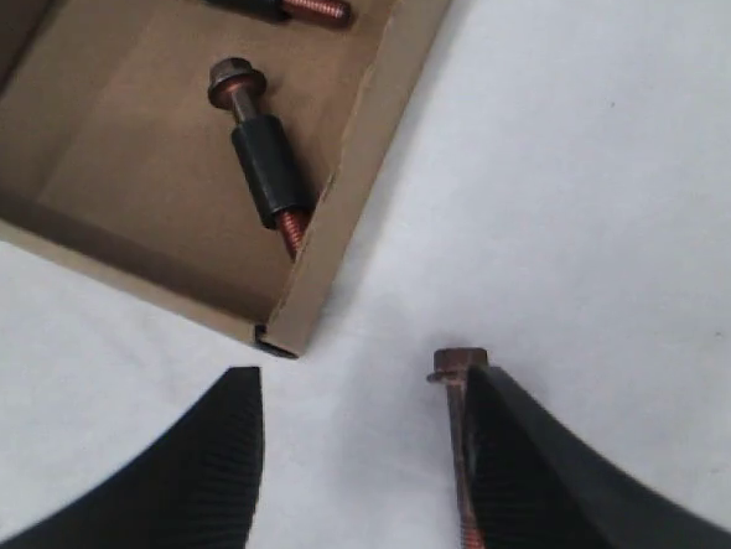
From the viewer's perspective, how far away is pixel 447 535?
0.183m

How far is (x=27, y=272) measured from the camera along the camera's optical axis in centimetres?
21.4

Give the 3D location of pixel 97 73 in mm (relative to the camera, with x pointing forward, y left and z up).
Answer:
(226, 100, 75)

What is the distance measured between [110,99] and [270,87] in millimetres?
60

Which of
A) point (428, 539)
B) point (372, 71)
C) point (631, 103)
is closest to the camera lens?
point (372, 71)

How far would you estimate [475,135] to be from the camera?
0.208 meters

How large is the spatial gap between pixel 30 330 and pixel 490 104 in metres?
0.175

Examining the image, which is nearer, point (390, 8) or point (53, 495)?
point (53, 495)

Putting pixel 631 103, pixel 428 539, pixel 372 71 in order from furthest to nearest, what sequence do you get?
pixel 631 103
pixel 428 539
pixel 372 71

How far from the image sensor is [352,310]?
0.200 metres

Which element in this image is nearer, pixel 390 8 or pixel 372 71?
pixel 372 71

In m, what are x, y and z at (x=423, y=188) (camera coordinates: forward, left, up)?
(0.206, -0.020, 0.029)

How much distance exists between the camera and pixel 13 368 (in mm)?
207

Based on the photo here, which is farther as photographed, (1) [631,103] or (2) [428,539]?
(1) [631,103]

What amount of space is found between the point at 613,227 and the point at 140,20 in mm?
187

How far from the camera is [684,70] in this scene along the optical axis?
0.205 m

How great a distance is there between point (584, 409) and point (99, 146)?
0.610ft

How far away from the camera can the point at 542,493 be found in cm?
7.9

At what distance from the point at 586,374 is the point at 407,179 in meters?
0.084

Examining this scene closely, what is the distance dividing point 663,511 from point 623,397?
0.122m

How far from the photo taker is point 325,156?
0.210 meters

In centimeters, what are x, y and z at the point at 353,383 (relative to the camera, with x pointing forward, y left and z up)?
(19.5, 0.4, -3.4)

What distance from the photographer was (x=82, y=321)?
8.20 inches
